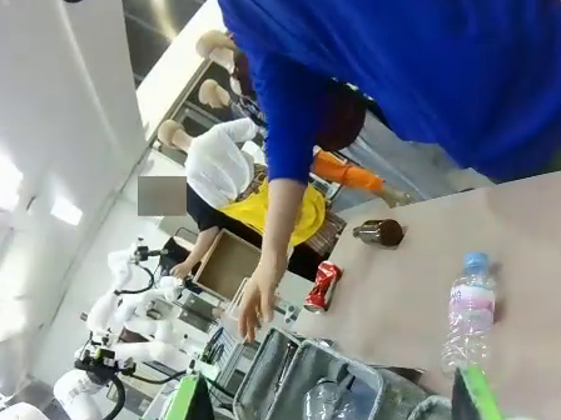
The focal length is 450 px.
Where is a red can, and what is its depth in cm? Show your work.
Location: (316, 303)
Opposite edges: (313, 312), (332, 264)
Size in pixels = sqrt((332 - 313)^2 + (312 - 264)^2) = 52 px
Real size ≈ 12.1 cm
Depth = focal length * real size / size in pixels = 450 * 12.1 / 52 = 104.7 cm
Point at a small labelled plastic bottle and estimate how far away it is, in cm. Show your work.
Location: (472, 303)
Opposite edges: (448, 311), (493, 317)
Size in pixels = sqrt((493 - 448)^2 + (317 - 311)^2) = 45 px
Real size ≈ 5.3 cm
Depth = focal length * real size / size in pixels = 450 * 5.3 / 45 = 53.0 cm
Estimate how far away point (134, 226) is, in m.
5.253
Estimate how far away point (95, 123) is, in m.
3.576
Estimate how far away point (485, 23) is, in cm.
46.3
